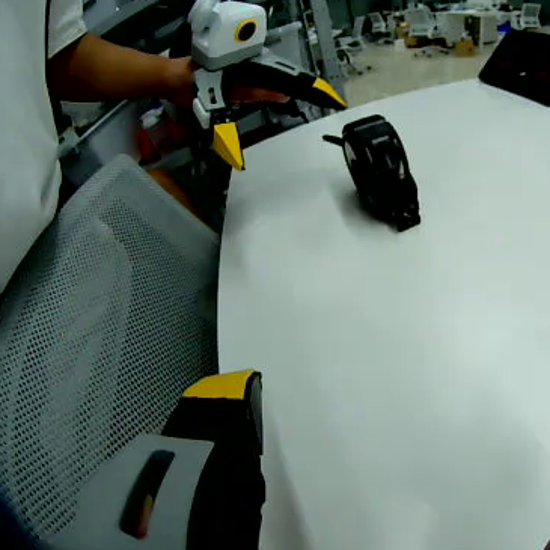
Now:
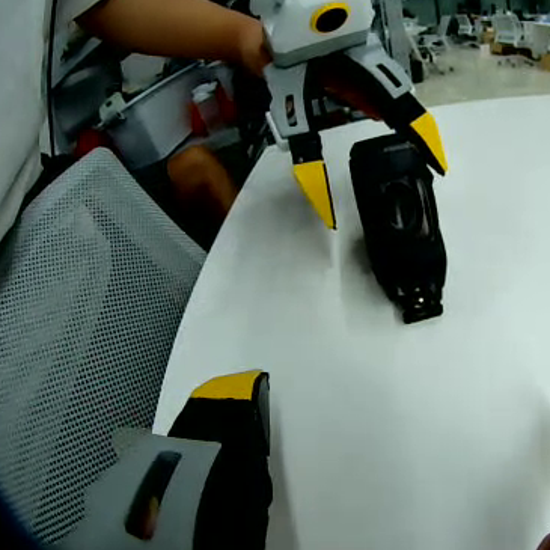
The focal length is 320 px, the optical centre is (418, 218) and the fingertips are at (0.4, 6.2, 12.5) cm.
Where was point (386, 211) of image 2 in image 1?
[378, 162]
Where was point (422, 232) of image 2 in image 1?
[401, 176]
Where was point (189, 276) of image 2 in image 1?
[210, 261]
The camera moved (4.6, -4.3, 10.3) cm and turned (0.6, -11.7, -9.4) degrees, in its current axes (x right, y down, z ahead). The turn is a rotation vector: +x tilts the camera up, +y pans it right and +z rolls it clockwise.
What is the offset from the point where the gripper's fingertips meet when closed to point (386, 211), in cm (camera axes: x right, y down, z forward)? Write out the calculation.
Match in image 1: (378, 162)
Lens distortion: small
Corrected for the turn = (378, 162) rotated by (-0.6, 11.7, 9.4) degrees = (453, 165)
Shift in x = 453 - 386 = 67 px
Pixels from centre = 453 - 418 = 35 px
Depth = (focal length * move right - pixels from centre * move ahead) / shift = (320 * 4.6 - 35 * 10.3) / 67 = (1472 - 360.5) / 67 = 1111.5 / 67 = 16.6 cm
Right of the camera = (x - centre x) * depth / focal length = (386 - 418) * 16.6 / 320 = -1.7 cm
Down from the camera = (y - centre y) * depth / focal length = (211 - 218) * 16.6 / 320 = -0.4 cm
Offset = (right, down, depth) - fingertips = (-1.7, -0.4, 16.6) - (0.4, 6.2, 12.5) = (-2.1, -6.6, 4.1) cm
Between the fingers? no
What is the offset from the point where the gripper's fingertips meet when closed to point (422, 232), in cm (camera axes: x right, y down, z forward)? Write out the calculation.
Match in image 1: (401, 176)
Lens distortion: small
Corrected for the turn = (401, 176) rotated by (-0.6, 11.7, 9.4) degrees = (473, 182)
Shift in x = 473 - 422 = 51 px
Pixels from centre = 473 - 418 = 55 px
Depth = (focal length * move right - pixels from centre * move ahead) / shift = (320 * 4.6 - 55 * 10.3) / 51 = (1472 - 566.5) / 51 = 905.5 / 51 = 17.8 cm
Right of the camera = (x - centre x) * depth / focal length = (422 - 418) * 17.8 / 320 = 0.2 cm
Down from the camera = (y - centre y) * depth / focal length = (232 - 218) * 17.8 / 320 = 0.8 cm
Offset = (right, down, depth) - fingertips = (0.2, 0.8, 17.8) - (0.4, 6.2, 12.5) = (-0.2, -5.4, 5.3) cm
Between the fingers? no
